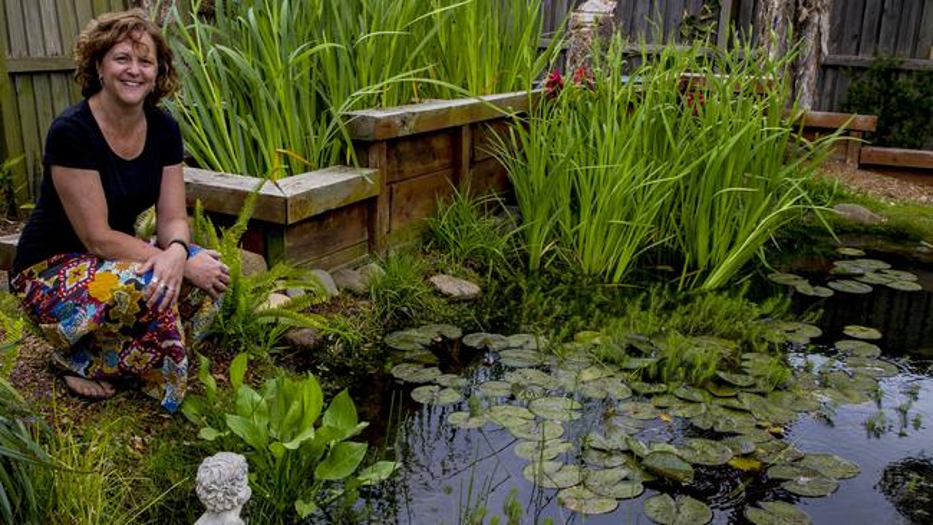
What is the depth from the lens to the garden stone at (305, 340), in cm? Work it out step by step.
Edges: (283, 337), (322, 337)
Actual span across the line of sight ≈ 13.8 cm
Span in the image = 322 - 283 = 39 px
Focal length ≈ 880 px
Depth = focal length · actual span / span in the image = 880 · 13.8 / 39 = 311.4 cm
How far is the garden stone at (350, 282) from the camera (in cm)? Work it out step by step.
Edges: (332, 275), (369, 284)
Actual span across the line of sight ≈ 15.6 cm
Span in the image = √((369 - 332)² + (284 - 275)²) = 38 px
Depth = focal length · actual span / span in the image = 880 · 15.6 / 38 = 361.3 cm
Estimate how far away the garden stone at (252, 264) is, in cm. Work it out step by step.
Edges: (249, 250), (249, 276)
Actual span across the line of sight ≈ 9.4 cm
Span in the image = 276 - 250 = 26 px
Depth = focal length · actual span / span in the image = 880 · 9.4 / 26 = 318.2 cm
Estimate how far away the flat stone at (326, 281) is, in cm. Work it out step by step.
Edges: (314, 269), (338, 295)
Actual span across the line of sight ≈ 13.6 cm
Span in the image = √((338 - 314)² + (295 - 269)²) = 35 px
Depth = focal length · actual span / span in the image = 880 · 13.6 / 35 = 341.9 cm
